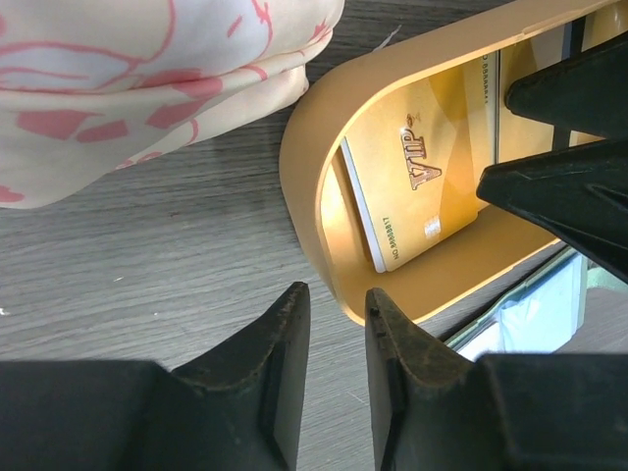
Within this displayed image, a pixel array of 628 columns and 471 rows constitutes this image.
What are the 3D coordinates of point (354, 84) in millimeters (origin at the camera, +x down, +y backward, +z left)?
(-44, -123, -12)

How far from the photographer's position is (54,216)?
141 millimetres

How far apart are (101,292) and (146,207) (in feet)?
0.123

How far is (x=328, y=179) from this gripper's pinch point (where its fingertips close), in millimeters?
42

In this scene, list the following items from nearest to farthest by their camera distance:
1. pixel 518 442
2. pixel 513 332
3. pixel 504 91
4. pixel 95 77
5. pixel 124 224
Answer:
pixel 518 442
pixel 95 77
pixel 124 224
pixel 504 91
pixel 513 332

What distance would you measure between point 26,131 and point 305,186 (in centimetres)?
7.6

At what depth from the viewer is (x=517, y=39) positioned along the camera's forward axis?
0.127 metres

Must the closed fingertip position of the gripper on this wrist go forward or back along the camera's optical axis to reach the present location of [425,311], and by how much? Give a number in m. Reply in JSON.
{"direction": "forward", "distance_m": 0.025}

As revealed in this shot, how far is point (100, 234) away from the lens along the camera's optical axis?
150mm

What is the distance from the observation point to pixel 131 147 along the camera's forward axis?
83 millimetres

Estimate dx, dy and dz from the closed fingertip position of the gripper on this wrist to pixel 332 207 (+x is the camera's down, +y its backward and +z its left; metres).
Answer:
(-0.030, -0.020, 0.000)

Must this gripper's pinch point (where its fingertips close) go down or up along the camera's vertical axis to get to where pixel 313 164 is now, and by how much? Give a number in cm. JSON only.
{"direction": "up", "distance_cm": 3.9}

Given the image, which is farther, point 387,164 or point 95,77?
point 387,164

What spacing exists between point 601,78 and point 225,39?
0.154 metres

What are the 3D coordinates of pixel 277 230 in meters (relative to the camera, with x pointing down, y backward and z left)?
(-0.002, -0.177, 0.015)

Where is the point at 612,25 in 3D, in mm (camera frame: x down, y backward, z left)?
(-97, -184, -137)

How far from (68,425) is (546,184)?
0.459 ft

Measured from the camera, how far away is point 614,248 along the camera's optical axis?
0.448ft

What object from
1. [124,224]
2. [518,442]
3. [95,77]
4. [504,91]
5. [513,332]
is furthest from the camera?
[513,332]

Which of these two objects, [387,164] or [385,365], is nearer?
[385,365]

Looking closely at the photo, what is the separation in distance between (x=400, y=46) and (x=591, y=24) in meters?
0.107

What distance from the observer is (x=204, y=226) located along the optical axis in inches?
6.43

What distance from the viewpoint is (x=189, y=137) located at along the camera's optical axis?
0.382ft

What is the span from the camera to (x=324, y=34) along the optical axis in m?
0.096

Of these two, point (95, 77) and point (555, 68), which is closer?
point (95, 77)

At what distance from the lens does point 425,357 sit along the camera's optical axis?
0.078 metres
